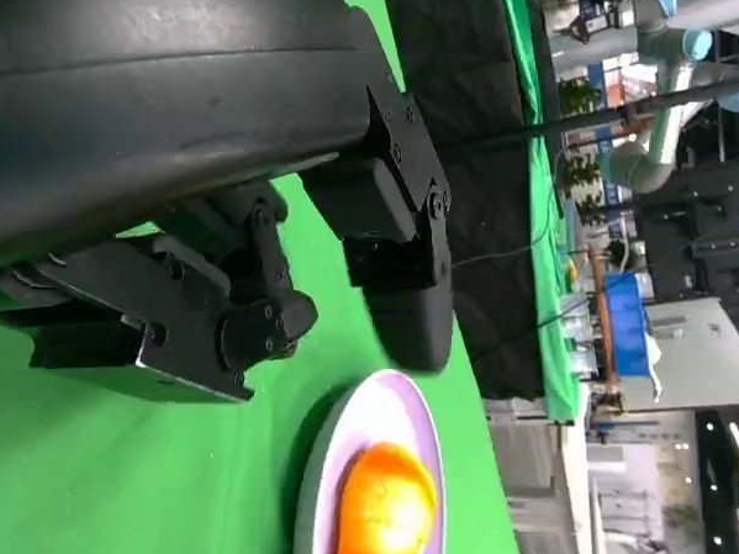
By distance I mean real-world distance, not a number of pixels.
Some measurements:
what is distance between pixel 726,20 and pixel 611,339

approx 1.05 metres

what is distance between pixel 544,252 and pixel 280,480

approx 0.83 metres

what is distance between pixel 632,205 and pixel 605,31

approx 1.20 metres

